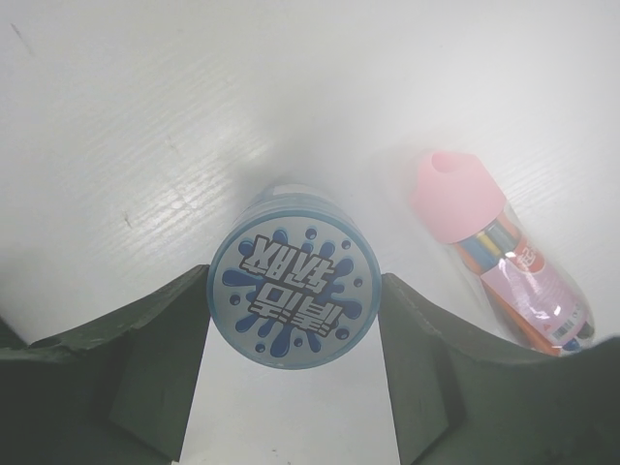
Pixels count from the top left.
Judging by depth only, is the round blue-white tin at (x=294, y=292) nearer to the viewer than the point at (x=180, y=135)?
Yes
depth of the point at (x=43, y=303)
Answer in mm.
225
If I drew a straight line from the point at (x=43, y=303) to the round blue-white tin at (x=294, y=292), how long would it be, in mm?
179
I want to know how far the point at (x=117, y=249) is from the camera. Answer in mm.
220
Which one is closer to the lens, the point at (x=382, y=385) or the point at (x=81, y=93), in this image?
point at (x=81, y=93)
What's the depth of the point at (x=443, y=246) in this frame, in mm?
231
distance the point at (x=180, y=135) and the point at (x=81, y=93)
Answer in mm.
54
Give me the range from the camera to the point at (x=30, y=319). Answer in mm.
227
